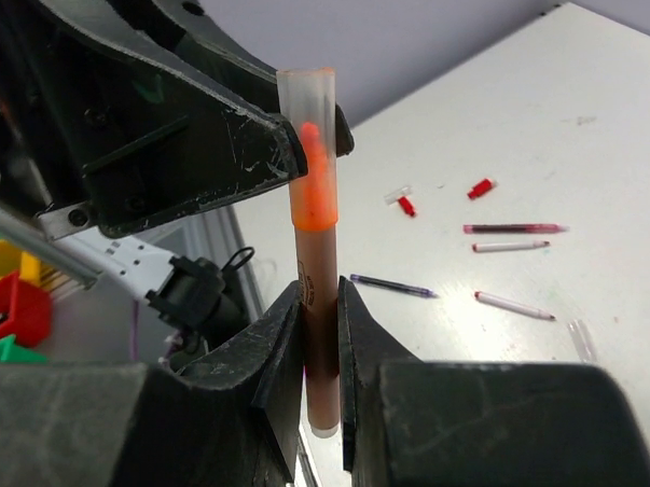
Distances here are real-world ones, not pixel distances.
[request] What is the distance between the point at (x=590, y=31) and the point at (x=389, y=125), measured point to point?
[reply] Looks like 35.2 cm.
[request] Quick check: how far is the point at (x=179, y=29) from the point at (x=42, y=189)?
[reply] roughly 7.0 cm
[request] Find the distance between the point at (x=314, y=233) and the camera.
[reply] The depth is 11.0 cm.
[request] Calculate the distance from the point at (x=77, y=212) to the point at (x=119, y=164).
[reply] Somewhere around 2.4 cm.
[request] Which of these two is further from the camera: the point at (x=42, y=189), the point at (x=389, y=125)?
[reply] Looks like the point at (x=389, y=125).
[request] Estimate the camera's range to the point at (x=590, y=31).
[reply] Estimated at 66.1 cm.
